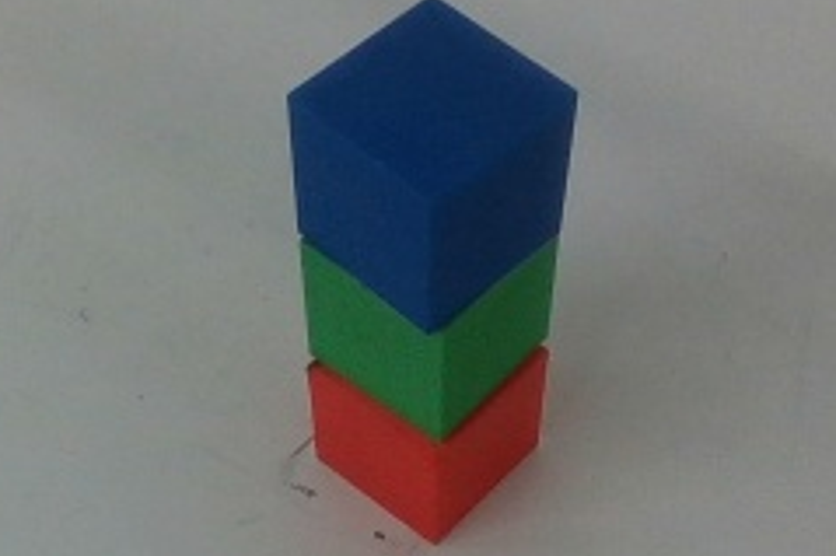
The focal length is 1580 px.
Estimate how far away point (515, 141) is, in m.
0.358
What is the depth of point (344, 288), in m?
0.418
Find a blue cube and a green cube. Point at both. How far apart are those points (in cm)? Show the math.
Blue cube: pixel (435, 117), depth ≈ 36.4 cm
Green cube: pixel (428, 375), depth ≈ 41.6 cm
Gap across the image ≈ 5.7 cm
Depth gap = 41.6 − 36.4 = 5.2 cm
Total distance = √(gap across the image² + depth gap²) = √(5.7² + 5.2²) = 7.7 cm
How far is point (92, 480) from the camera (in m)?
0.504
